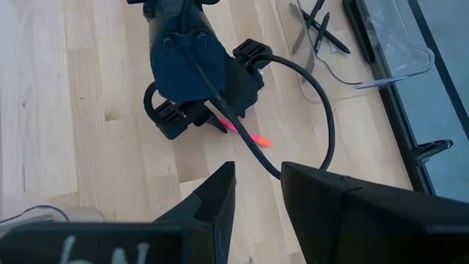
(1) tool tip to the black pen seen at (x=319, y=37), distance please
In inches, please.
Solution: The gap is 16.4 in.
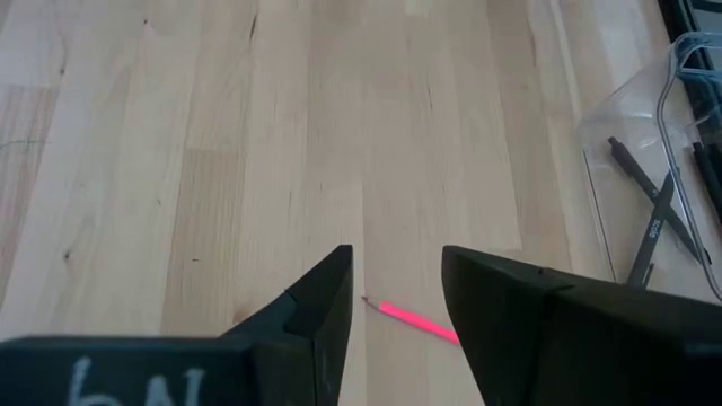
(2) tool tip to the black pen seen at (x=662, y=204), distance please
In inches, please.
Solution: The gap is 15.7 in.
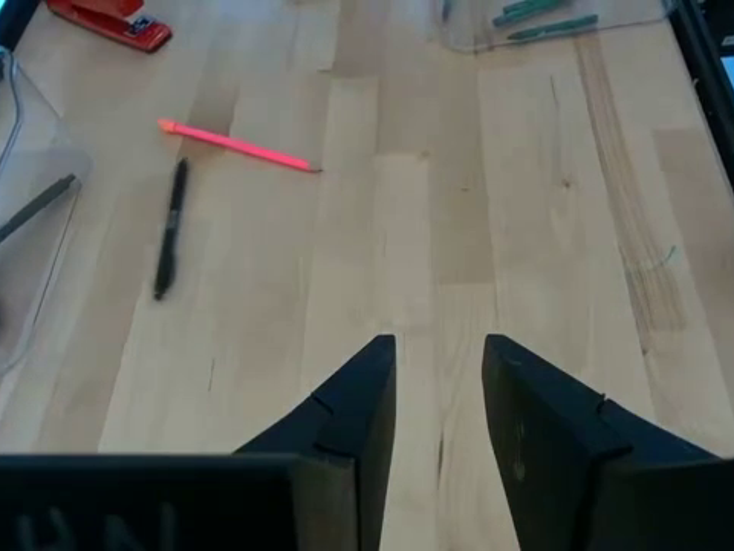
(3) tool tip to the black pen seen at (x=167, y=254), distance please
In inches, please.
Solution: The gap is 14.4 in.
